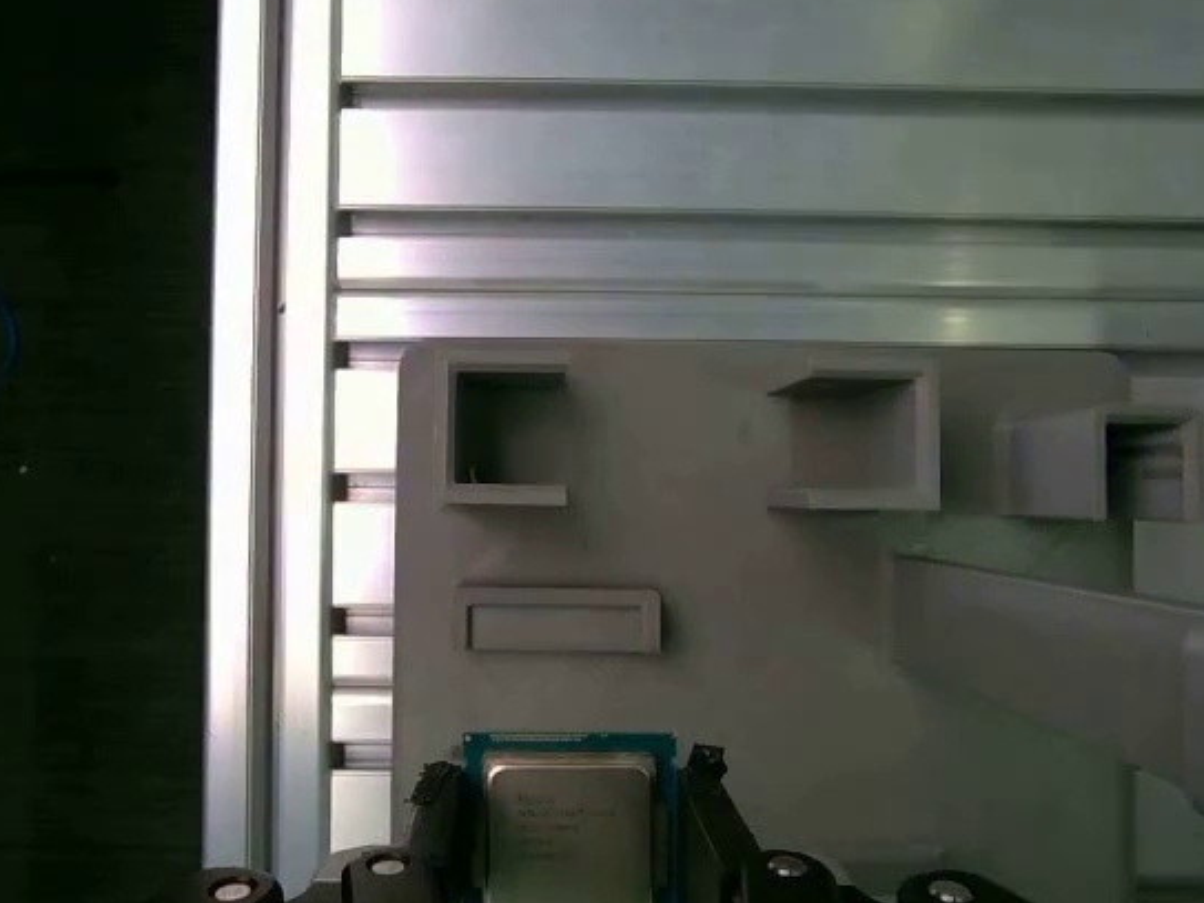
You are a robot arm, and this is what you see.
true width of the grey holder block located at column 1083, row 455: 3 centimeters.
